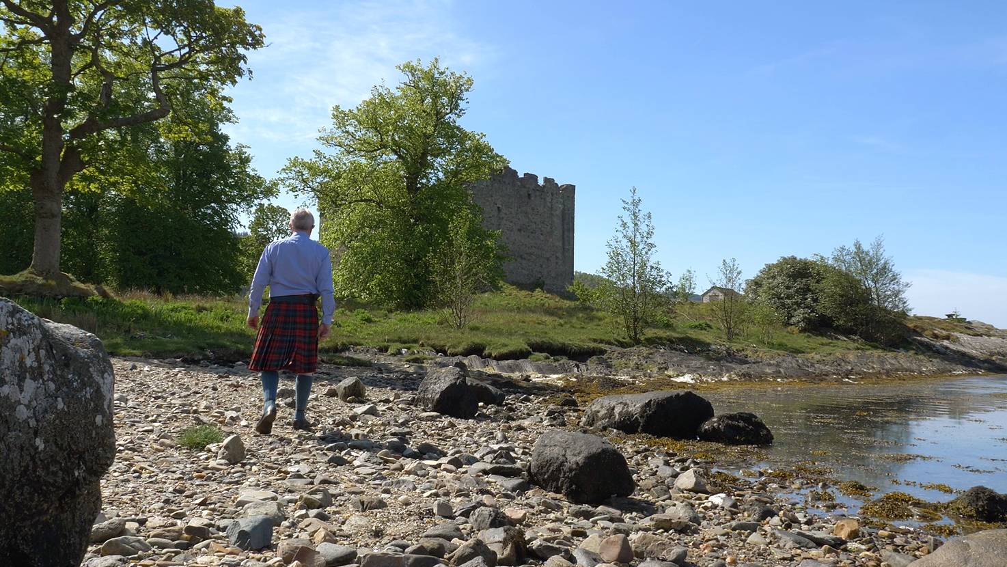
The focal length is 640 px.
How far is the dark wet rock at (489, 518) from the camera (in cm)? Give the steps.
Opposite edges: (470, 522), (508, 516)
True size ≈ 26.3 cm
Apparent size = √((508 - 470)² + (522 - 516)²) = 38 px
Depth = focal length · true size / apparent size = 640 · 26.3 / 38 = 442.9 cm
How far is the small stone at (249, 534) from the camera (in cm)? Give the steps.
Opposite edges: (226, 532), (272, 532)
True size ≈ 26.8 cm
Apparent size = 272 - 226 = 46 px
Depth = focal length · true size / apparent size = 640 · 26.8 / 46 = 372.9 cm
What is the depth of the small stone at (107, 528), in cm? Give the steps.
Opposite edges: (89, 535), (125, 523)
True size ≈ 21.1 cm
Apparent size = √((125 - 89)² + (535 - 523)²) = 38 px
Depth = focal length · true size / apparent size = 640 · 21.1 / 38 = 355.4 cm
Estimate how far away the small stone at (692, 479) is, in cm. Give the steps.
Opposite edges: (674, 485), (706, 486)
True size ≈ 31.7 cm
Apparent size = √((706 - 674)² + (486 - 485)²) = 32 px
Depth = focal length · true size / apparent size = 640 · 31.7 / 32 = 634.0 cm
